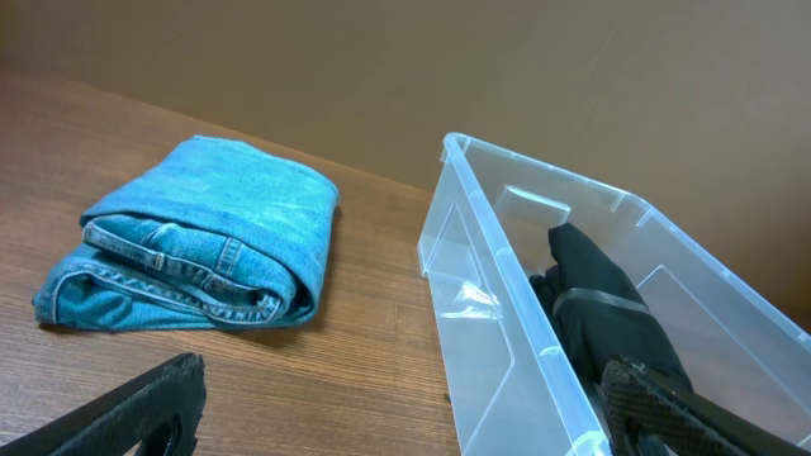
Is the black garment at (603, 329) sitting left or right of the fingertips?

That's right.

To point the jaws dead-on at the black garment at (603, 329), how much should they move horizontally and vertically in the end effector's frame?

It's 14.4 cm to the right and 12.7 cm down.

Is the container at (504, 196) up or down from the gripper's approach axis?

In the gripper frame, pointing straight at the container at (504, 196) requires the gripper to move down.

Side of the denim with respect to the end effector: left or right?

Going by the photo, left.

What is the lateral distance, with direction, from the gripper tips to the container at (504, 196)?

11.2 cm to the right, roughly.

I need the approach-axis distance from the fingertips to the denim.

About 17.3 cm along the axis.

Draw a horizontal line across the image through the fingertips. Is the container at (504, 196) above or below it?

The container at (504, 196) appears above the fingertips in the image.

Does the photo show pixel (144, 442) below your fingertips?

Yes.

